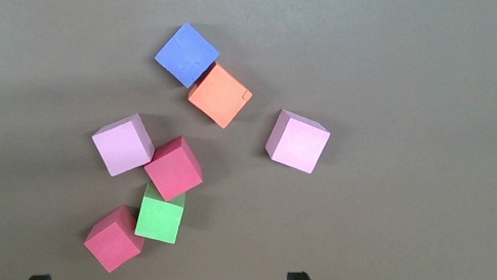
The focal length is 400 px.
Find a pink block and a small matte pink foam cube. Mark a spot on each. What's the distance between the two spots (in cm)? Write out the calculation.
Pink block: pixel (172, 169), depth ≈ 54.3 cm
Small matte pink foam cube: pixel (298, 138), depth ≈ 53.0 cm
Offset in the image plane ≈ 17.4 cm
Depth offset = 54.3 − 53.0 = 1.3 cm
Distance = √(offset in the image plane² + depth offset²) = √(17.4² + 1.3²) = 17.4 cm
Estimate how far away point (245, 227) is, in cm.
62.4
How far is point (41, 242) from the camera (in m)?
0.634
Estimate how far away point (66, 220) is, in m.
0.625
